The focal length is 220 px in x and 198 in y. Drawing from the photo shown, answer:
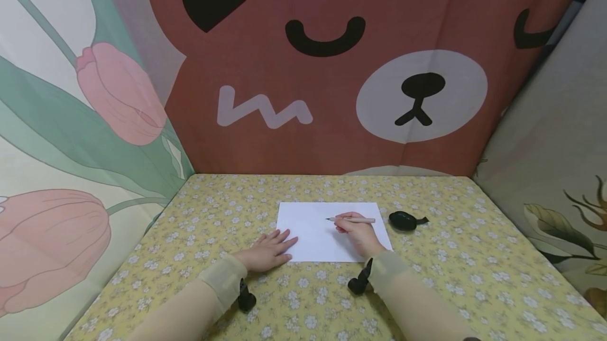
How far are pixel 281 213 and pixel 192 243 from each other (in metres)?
0.250

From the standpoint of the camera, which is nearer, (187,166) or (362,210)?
(362,210)

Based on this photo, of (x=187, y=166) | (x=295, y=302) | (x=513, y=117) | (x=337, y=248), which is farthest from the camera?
(x=187, y=166)

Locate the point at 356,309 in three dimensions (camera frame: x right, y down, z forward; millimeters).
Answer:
(110, 307, 447)

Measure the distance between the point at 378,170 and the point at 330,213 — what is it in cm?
26.5

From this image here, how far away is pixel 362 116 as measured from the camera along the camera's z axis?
2.171ft

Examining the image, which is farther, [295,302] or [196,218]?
[196,218]

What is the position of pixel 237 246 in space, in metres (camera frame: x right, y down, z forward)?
(-0.164, 0.218, 0.575)

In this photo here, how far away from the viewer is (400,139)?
0.698m

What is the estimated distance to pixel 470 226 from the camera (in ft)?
1.985

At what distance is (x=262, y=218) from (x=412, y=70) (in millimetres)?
597

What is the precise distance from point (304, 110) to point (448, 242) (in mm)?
548

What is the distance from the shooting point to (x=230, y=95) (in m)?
0.649

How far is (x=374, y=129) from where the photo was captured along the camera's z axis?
686 mm

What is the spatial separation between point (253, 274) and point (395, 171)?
1.917 ft

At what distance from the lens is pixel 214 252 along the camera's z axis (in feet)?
1.861

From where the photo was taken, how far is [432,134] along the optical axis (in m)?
0.675

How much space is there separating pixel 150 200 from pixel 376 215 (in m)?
0.658

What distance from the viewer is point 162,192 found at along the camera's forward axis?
2.296 ft

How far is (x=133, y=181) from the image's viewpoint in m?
0.591

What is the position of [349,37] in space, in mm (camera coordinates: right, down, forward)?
(113, -352, 532)

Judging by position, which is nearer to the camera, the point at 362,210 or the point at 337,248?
the point at 337,248

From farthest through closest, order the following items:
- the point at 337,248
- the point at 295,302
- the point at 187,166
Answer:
the point at 187,166, the point at 337,248, the point at 295,302
